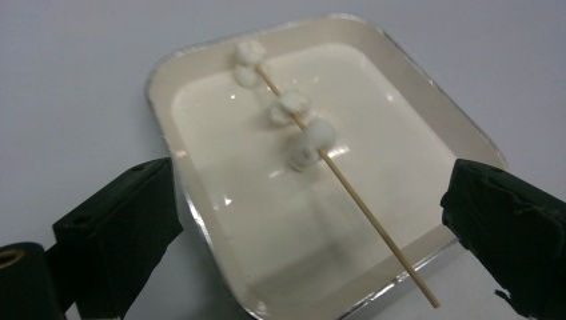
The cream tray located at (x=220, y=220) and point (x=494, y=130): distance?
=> Straight-line distance, the cream tray located at (x=220, y=220) to point (x=494, y=130): 17.7 cm.
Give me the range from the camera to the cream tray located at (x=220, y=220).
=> The distance from the camera to the cream tray located at (x=220, y=220) is 13.1 cm.
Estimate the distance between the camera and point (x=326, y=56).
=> The camera is separated from point (x=326, y=56) by 19.3 cm.
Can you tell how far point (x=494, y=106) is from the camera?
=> The image puts point (x=494, y=106) at a depth of 19.3 cm.
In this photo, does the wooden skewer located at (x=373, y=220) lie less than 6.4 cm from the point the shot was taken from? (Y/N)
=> N
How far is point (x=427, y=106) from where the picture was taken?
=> The depth of point (x=427, y=106) is 17.0 cm.
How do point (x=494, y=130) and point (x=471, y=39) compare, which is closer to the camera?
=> Checking point (x=494, y=130) against point (x=471, y=39), the one with less depth is point (x=494, y=130).
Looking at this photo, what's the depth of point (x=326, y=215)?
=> The depth of point (x=326, y=215) is 13.9 cm.
